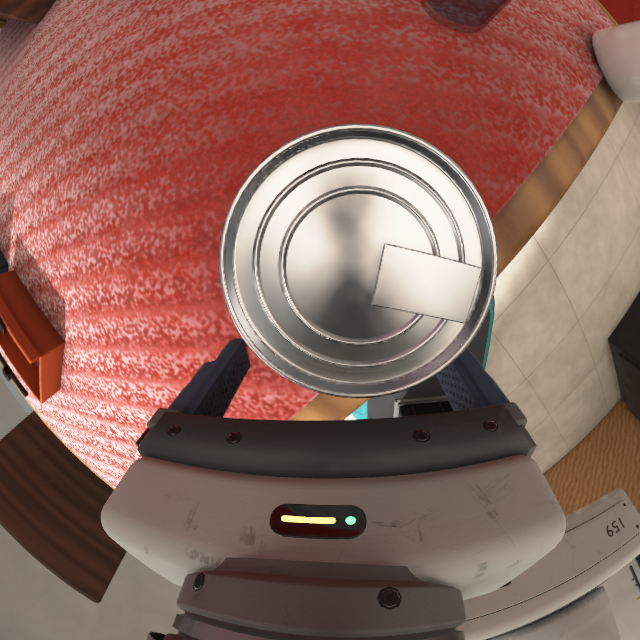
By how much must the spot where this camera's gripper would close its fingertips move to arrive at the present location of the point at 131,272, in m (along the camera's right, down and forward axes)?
(-0.157, -0.054, 0.015)

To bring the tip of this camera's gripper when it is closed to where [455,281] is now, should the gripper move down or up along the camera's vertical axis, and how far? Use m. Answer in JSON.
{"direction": "up", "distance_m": 0.026}

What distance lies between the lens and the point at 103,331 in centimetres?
20.1

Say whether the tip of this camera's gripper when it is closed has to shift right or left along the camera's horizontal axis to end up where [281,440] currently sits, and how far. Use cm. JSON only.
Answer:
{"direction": "left", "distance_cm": 2.0}

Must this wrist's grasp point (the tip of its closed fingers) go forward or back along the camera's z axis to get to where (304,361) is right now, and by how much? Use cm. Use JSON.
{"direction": "back", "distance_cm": 9.4}

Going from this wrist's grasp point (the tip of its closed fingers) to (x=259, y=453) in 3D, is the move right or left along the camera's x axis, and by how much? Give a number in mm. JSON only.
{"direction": "left", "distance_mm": 26}

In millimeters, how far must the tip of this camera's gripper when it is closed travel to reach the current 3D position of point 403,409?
644

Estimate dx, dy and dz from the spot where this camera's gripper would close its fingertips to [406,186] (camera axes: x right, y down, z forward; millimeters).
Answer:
(8, -46, -110)

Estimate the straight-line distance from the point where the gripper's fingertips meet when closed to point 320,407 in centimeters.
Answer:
7.1

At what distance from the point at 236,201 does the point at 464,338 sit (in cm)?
6.1

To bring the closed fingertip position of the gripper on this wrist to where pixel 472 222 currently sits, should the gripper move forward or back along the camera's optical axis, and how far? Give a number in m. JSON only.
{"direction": "back", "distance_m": 0.109}

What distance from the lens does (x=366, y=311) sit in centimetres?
6.3

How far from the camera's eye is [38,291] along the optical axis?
195 mm

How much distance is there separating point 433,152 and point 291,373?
0.06 m

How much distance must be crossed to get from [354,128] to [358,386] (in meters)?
0.06

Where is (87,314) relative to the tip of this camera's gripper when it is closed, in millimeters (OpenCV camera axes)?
(-230, -23, 34)

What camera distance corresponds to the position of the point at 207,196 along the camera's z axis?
15.5 centimetres

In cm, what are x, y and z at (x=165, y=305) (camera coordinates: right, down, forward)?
(-11.6, -1.1, 18.5)

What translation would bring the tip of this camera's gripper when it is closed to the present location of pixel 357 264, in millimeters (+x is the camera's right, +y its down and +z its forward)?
(-2, -30, -103)

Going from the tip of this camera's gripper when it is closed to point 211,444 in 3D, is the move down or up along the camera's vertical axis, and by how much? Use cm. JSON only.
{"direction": "down", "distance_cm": 1.7}
